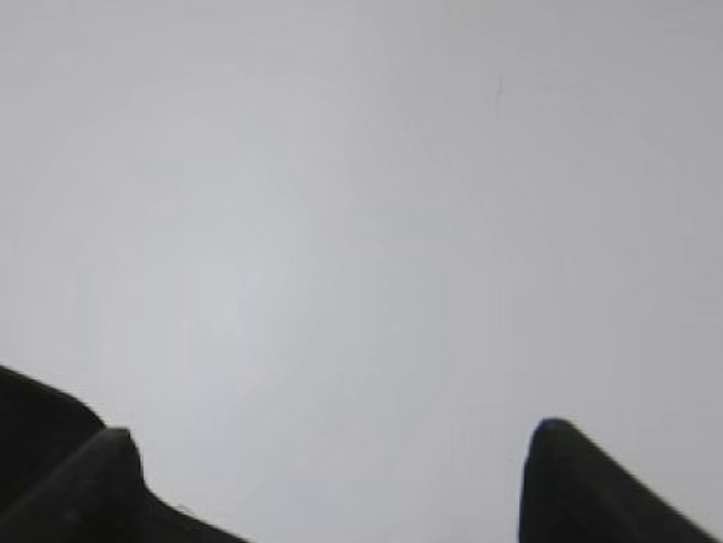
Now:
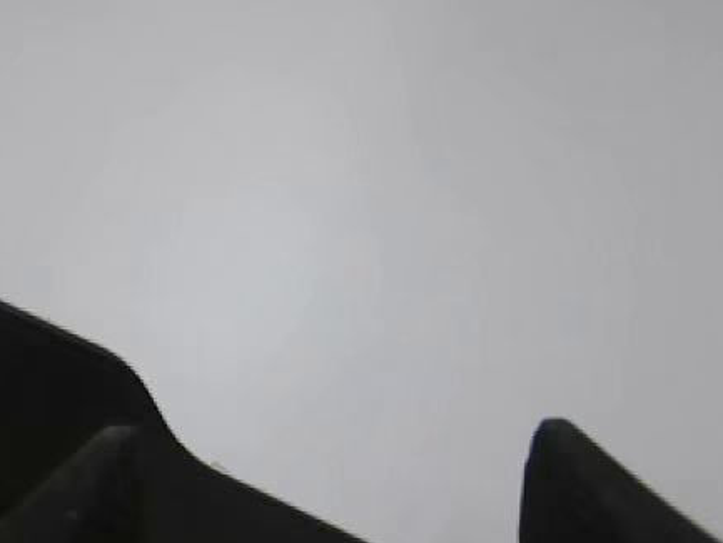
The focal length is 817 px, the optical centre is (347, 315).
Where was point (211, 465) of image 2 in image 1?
[176, 507]
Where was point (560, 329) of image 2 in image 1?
[522, 357]
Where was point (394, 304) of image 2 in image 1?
[357, 337]
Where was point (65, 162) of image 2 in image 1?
[20, 202]
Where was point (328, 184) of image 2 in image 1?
[287, 217]
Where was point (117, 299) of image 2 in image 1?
[76, 341]
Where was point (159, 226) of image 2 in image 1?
[117, 265]
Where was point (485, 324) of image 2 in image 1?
[447, 355]
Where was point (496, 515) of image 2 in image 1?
out of view
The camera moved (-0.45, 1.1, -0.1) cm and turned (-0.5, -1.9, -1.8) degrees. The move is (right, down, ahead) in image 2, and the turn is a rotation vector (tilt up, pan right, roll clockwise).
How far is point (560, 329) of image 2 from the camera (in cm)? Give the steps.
Same point in image 1: (522, 357)
Lens distortion: small
With the camera's turn undone = (522, 357) rotated by (0.5, 1.9, 1.8) degrees = (549, 356)
Disparity in y = 356 - 329 = 27 px
Pixels from centre = 356 - 315 = 41 px
Depth = (focal length * move down - pixels from centre * move ahead) / disparity = (817 * 1.1 - 41 * (-0.1)) / 27 = (898.7 - (-4.1)) / 27 = 902.8 / 27 = 33.4 cm
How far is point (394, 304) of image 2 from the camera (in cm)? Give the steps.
Same point in image 1: (357, 337)
Lens distortion: small
With the camera's turn undone = (357, 337) rotated by (0.5, 1.9, 1.8) degrees = (384, 331)
Disparity in y = 331 - 304 = 27 px
Pixels from centre = 331 - 315 = 16 px
Depth = (focal length * move down - pixels from centre * move ahead) / disparity = (817 * 1.1 - 16 * (-0.1)) / 27 = (898.7 - (-1.6)) / 27 = 900.3 / 27 = 33.3 cm
